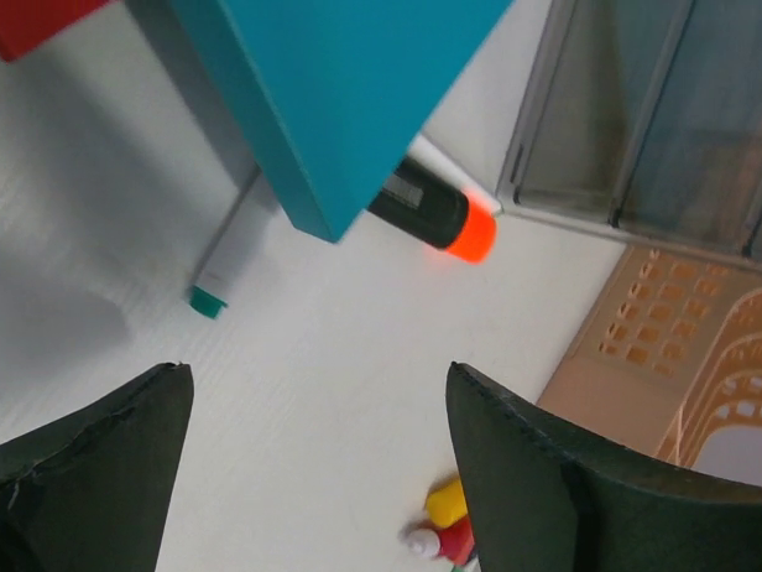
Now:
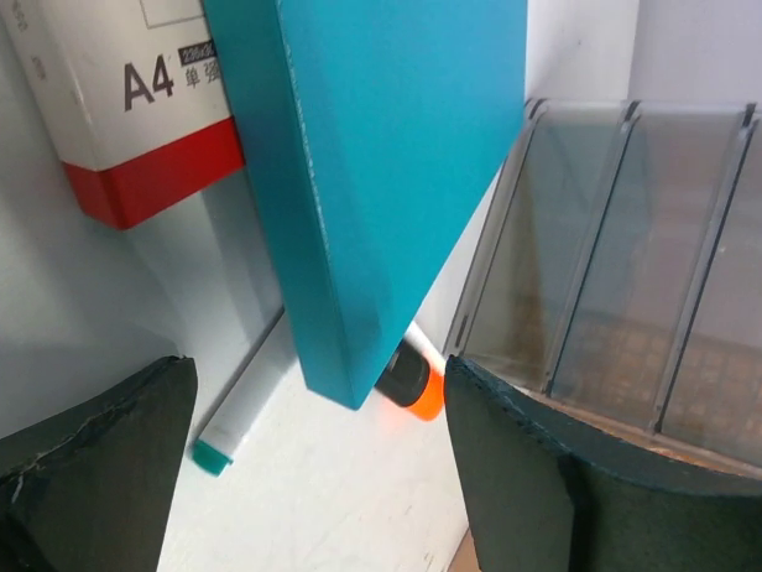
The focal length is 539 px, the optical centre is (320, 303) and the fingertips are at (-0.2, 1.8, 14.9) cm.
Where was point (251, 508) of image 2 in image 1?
[265, 350]
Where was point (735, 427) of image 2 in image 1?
out of view
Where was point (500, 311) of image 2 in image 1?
[572, 139]
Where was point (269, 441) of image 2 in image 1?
[268, 281]
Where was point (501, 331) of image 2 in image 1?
[575, 161]
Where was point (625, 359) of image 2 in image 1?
[710, 177]
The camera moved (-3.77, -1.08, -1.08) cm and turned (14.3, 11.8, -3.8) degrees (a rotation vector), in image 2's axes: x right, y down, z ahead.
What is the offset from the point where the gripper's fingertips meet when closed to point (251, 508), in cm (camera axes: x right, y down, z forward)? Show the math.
Same point in image 1: (265, 350)
Lens distortion: small
With the camera's turn undone = (265, 350) rotated by (-14.3, -11.8, 3.8) degrees = (134, 489)
Shift in x = 134 − 251 = -117 px
Pixels from centre = 134 − 320 = -186 px
Depth = (focal length × move right − pixels from centre × move ahead) ÷ shift = (539 × (-3.77) − (-186) × (-1.08)) ÷ (-117) = (-2032.03 − 200.88) ÷ (-117) = -2232.91 ÷ (-117) = 19.1 cm
Right of the camera = (x − centre x) × depth ÷ focal length = (251 − 320) × 19.1 ÷ 539 = -2.4 cm
Down from the camera = (y − centre y) × depth ÷ focal length = (508 − 303) × 19.1 ÷ 539 = 7.3 cm
Offset = (right, down, depth) − fingertips = (-2.4, 7.3, 19.1) − (-0.2, 1.8, 14.9) = (-2.2, 5.5, 4.2) cm
Between the fingers? no
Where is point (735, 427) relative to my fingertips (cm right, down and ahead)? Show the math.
Same point in image 1: out of view, so can't triangulate
Depth by eye ≈ 23.5 cm
Right of the camera ≈ 18.4 cm
Down from the camera ≈ 5.5 cm
Offset = (right, down, depth) − fingertips = (18.4, 5.5, 23.5) − (-0.2, 1.8, 14.9) = (18.6, 3.7, 8.6) cm
Between the fingers? no
